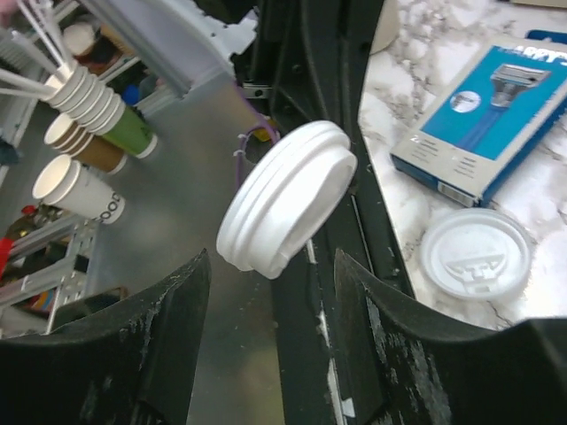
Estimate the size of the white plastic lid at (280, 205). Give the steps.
Real size: about 8.3 cm
Opposite edges: (235, 266), (339, 128)
Apparent size = sqrt((339 - 235)^2 + (266 - 128)^2) = 173 px
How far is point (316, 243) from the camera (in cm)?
42.8
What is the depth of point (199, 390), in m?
0.414
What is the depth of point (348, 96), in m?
0.196
